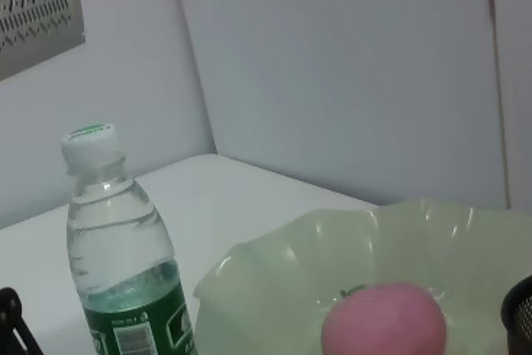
Question: Hey, quick one: is the white cap at (90,149) or the bottle the smaller object in real life?
Answer: The white cap.

Question: For reaching the white cap at (90,149), does the fruit plate at (267,296) go up or down in the picture?
Answer: Up.

Question: Which horizontal direction does the fruit plate at (267,296) take toward the white cap at (90,149) in this image, right or left?
Answer: Left.

